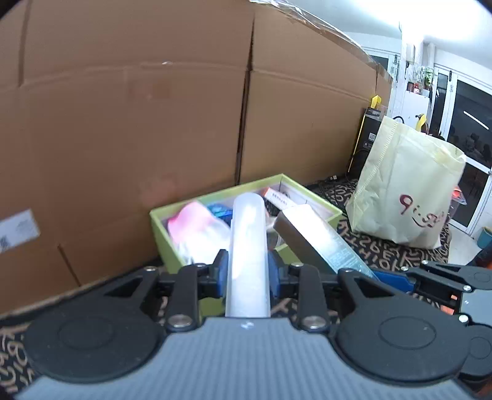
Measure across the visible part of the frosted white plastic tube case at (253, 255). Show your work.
Real span ≈ 2.3 cm
Edges: (228, 254), (268, 256)
Span in the image = √((268 - 228)² + (256 - 254)²) = 40 px
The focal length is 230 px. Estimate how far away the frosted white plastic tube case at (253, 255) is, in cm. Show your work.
Depth = focal length × real span / span in the image = 230 × 2.3 / 40 = 13.2 cm
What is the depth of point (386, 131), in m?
0.443
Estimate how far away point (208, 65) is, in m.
0.297
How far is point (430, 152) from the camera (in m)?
0.321
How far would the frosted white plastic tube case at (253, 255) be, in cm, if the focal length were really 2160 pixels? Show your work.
Depth = focal length × real span / span in the image = 2160 × 2.3 / 40 = 124.2 cm
